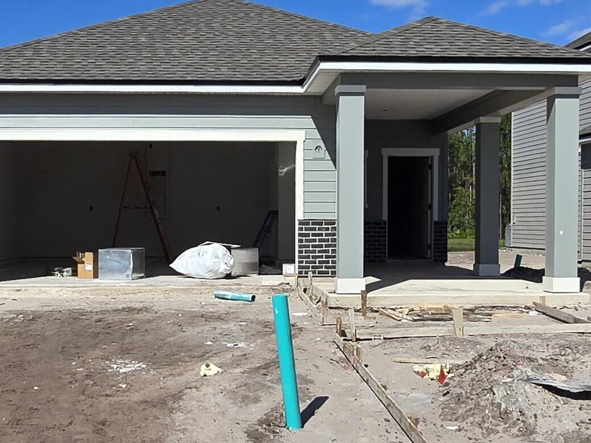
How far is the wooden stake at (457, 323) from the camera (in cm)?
882.0
